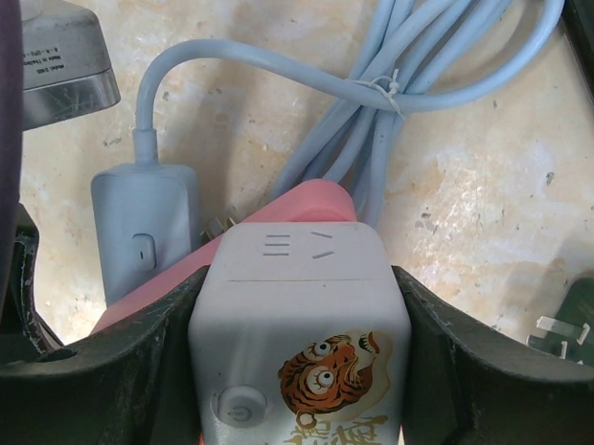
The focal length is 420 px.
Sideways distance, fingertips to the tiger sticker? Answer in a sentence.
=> The lateral offset of the tiger sticker from the gripper fingertips is 0.3 inches right.
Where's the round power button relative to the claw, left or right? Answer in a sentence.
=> To line up with the round power button, the gripper must shift left.
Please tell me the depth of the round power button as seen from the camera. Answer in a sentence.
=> From where the picture was taken, the round power button is about 4.1 inches away.
